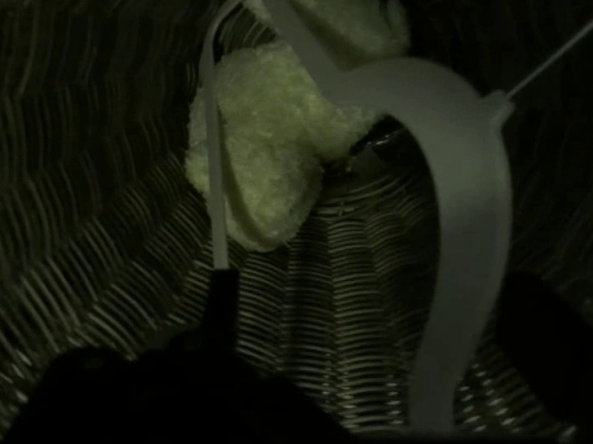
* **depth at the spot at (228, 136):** 13 in
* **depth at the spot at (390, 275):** 14 in
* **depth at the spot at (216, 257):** 13 in
